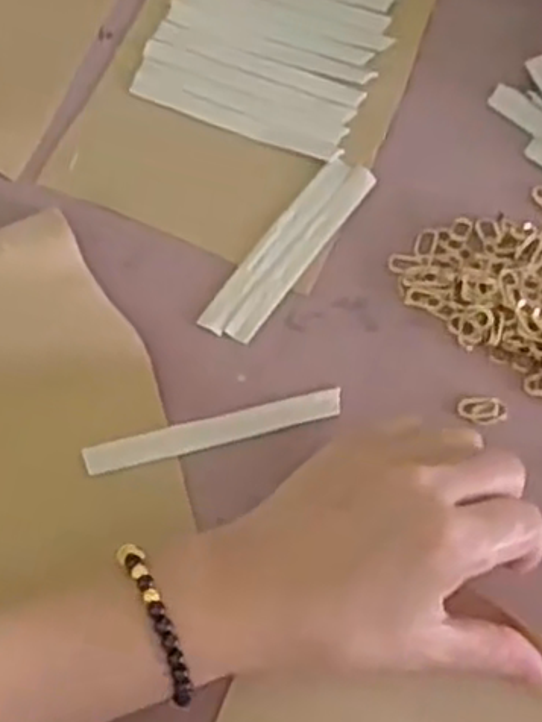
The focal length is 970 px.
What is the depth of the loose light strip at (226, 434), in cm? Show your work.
Edge pixels: (83, 463), (340, 403)
True span ≈ 11.7 cm
Span in pixels = sqrt((340 - 83)^2 + (463 - 403)^2) = 264 px
Distance = focal length * true span / span in pixels = 970 * 11.7 / 264 = 43.0 cm
